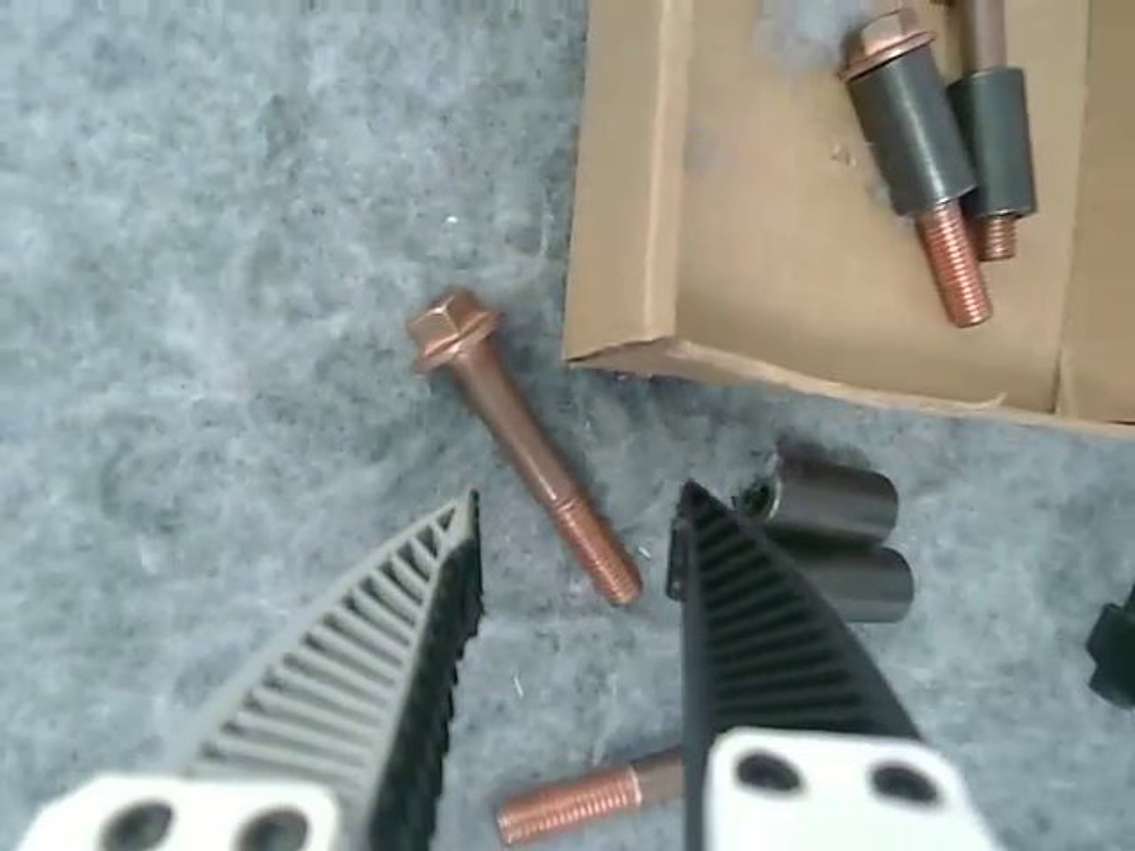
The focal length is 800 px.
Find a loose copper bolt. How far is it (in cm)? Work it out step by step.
Location: (524, 442)
Opposite edges: (436, 300), (582, 568)
Apparent size = √((582 - 436)² + (568 - 300)²) = 305 px
True size ≈ 6.4 cm
Distance from the camera = focal length · true size / apparent size = 800 · 6.4 / 305 = 16.8 cm
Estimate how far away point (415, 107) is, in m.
0.160
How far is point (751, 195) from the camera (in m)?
0.188
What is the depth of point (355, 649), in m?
0.097
